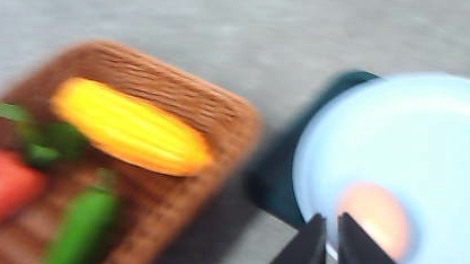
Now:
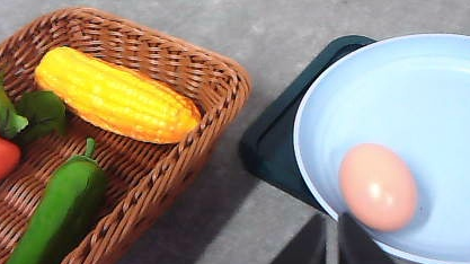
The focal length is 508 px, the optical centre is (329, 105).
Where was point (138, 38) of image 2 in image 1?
[154, 73]
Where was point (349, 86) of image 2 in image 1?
[350, 123]
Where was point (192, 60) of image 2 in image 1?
[206, 97]
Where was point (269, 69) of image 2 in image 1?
[276, 101]
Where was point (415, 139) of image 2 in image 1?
[409, 177]
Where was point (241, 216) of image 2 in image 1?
[244, 245]
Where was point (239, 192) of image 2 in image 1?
[243, 222]
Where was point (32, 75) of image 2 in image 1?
[53, 102]
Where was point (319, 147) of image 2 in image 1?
[319, 182]
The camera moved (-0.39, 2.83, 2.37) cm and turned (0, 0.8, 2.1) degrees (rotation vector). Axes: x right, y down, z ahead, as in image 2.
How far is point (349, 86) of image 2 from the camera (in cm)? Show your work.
Same point in image 1: (350, 123)
Lens distortion: small
Corrected for the turn = (350, 123) rotated by (0, -0.8, -2.1) degrees = (344, 122)
Parallax in y = 122 - 86 = 36 px
Pixels from centre = 122 - 105 = 17 px
Depth = (focal length · move down - pixels from centre · move ahead) / parallax = (508 · 2.83 - 17 · 2.37) / 36 = (1437.64 - 40.29) / 36 = 1397.35 / 36 = 38.8 cm
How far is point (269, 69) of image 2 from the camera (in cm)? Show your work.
Same point in image 1: (276, 101)
Lens distortion: small
Corrected for the turn = (276, 101) rotated by (0, -0.8, -2.1) degrees = (269, 103)
Parallax in y = 103 - 69 = 34 px
Pixels from centre = 103 - 105 = -2 px
Depth = (focal length · move down - pixels from centre · move ahead) / parallax = (508 · 2.83 - (-2) · 2.37) / 34 = (1437.64 - (-4.74)) / 34 = 1442.38 / 34 = 42.4 cm
